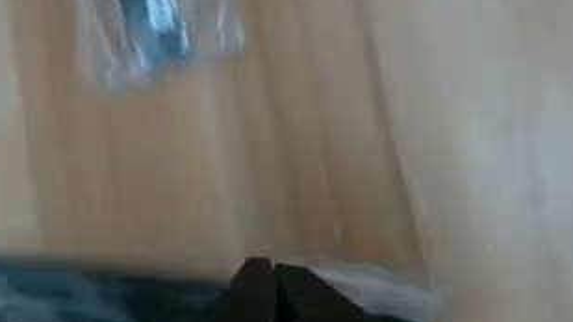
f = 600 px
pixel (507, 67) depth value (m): 0.12
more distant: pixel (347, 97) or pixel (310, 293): pixel (347, 97)
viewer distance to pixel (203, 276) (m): 0.12
